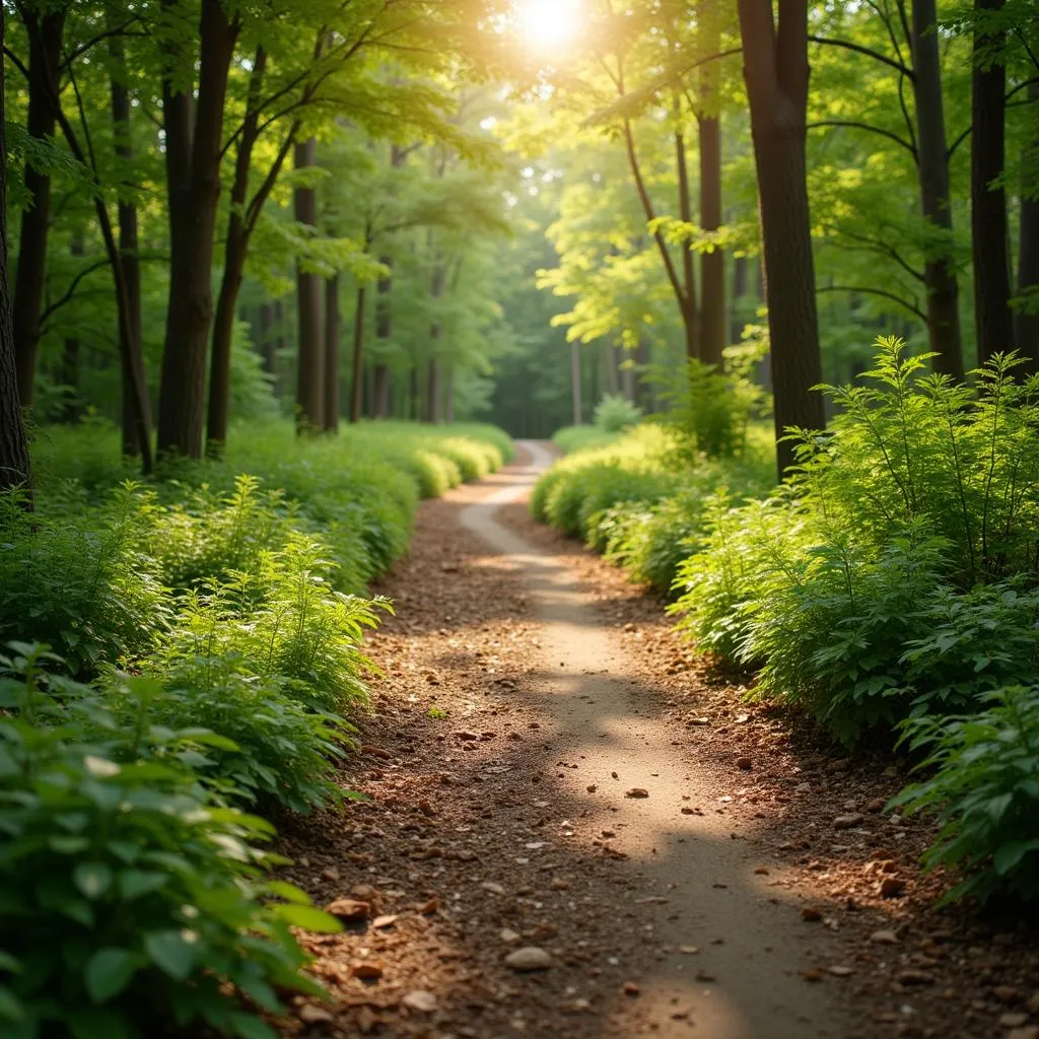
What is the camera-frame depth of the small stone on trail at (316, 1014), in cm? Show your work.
Edges: (298, 1015), (333, 1015)
Actual size parallel to the image plane ≈ 11.1 cm
Size in pixels = 333 - 298 = 35 px
Focal length ≈ 890 px
Distance = focal length × actual size / size in pixels = 890 × 11.1 / 35 = 282.3 cm
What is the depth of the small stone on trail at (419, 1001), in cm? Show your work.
Edges: (402, 999), (437, 1008)
Actual size parallel to the image plane ≈ 12.5 cm
Size in pixels = √((437 - 402)² + (1008 - 999)²) = 36 px
Distance = focal length × actual size / size in pixels = 890 × 12.5 / 36 = 309.0 cm
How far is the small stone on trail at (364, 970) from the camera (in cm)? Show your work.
Edges: (351, 971), (383, 971)
Actual size parallel to the image plane ≈ 11.4 cm
Size in pixels = 383 - 351 = 32 px
Distance = focal length × actual size / size in pixels = 890 × 11.4 / 32 = 317.1 cm
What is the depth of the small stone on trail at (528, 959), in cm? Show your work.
Edges: (504, 961), (551, 957)
Actual size parallel to the image plane ≈ 17.7 cm
Size in pixels = √((551 - 504)² + (961 - 957)²) = 47 px
Distance = focal length × actual size / size in pixels = 890 × 17.7 / 47 = 335.2 cm
